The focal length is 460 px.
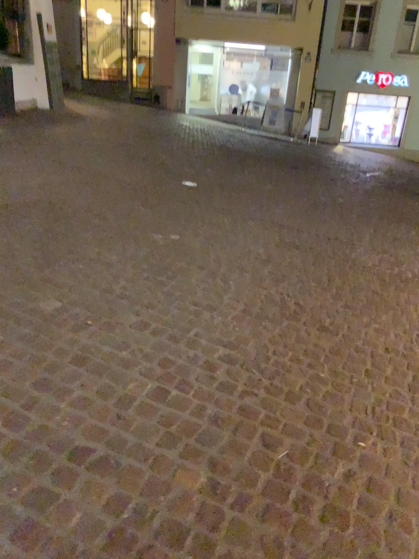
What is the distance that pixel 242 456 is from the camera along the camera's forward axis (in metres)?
1.71

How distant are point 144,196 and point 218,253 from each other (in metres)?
1.64

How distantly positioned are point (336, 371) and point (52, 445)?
4.57 feet

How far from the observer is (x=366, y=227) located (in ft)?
16.3

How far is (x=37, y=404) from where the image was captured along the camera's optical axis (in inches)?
72.6

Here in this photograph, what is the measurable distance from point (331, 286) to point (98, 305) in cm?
170

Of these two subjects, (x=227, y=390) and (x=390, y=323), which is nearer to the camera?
(x=227, y=390)

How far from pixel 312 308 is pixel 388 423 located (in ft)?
3.54

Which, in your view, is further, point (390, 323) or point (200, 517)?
point (390, 323)

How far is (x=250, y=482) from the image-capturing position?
1.60 meters

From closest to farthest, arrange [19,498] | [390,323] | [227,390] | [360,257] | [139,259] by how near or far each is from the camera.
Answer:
[19,498]
[227,390]
[390,323]
[139,259]
[360,257]

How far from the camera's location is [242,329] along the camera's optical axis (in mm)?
2582

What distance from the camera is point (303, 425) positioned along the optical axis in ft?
6.26

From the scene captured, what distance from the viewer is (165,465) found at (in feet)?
5.34

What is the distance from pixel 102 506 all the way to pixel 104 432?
315mm

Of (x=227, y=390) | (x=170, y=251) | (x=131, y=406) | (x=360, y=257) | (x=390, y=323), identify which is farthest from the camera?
(x=360, y=257)

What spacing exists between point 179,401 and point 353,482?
2.43ft

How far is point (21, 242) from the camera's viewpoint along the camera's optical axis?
3.34m

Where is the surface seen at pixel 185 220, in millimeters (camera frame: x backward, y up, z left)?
(-4344, 496, 218)

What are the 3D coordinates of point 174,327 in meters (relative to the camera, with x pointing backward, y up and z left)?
(-2.50, -0.29, 0.18)

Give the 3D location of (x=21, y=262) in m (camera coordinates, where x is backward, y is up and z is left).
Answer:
(-3.04, 0.07, 1.23)

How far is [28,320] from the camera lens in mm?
2391

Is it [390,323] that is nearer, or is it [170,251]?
[390,323]
